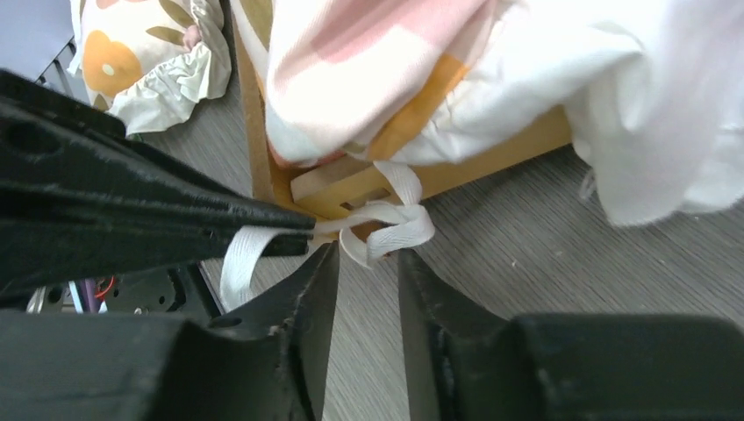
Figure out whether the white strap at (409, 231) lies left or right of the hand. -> right
